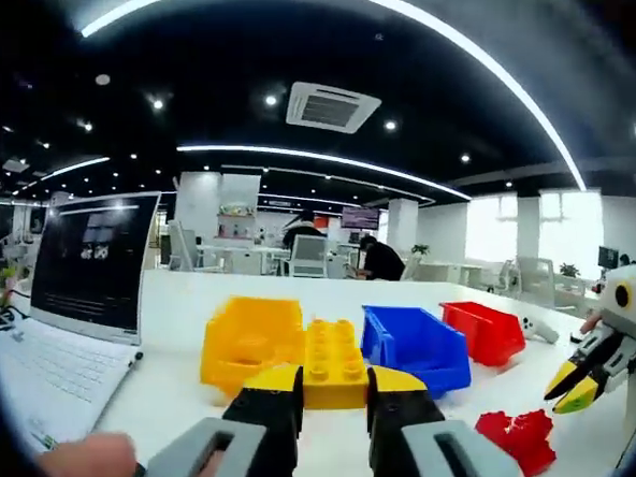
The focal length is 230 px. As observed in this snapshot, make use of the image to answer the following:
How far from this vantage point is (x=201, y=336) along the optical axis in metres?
0.33

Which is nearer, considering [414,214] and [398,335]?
[398,335]

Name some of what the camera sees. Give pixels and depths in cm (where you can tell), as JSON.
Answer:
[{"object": "smooth white table", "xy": [172, 298], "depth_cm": 50.9}, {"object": "studded yellow block", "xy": [332, 364], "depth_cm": 10.4}, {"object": "laptop", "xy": [86, 276]}]

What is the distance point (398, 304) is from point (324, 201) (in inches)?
183.36

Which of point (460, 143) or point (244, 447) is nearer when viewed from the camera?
point (244, 447)

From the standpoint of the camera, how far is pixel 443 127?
2527 mm

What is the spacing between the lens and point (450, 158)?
3.34m

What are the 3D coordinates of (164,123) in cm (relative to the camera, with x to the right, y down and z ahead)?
(-234.1, -184.9, 256.9)

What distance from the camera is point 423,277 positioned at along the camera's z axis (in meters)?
3.68

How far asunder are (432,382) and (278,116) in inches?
129.21

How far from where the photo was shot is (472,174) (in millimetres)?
3679

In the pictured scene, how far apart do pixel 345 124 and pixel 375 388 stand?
287.9 cm

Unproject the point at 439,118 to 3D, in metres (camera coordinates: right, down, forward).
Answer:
(1.549, -1.614, 2.355)

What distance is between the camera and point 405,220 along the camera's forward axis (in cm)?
542.5

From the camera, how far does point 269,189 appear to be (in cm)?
506.7

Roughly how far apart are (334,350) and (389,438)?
0.07 metres

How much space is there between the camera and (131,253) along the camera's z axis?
0.26 m

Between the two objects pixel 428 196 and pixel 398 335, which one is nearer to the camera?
pixel 398 335
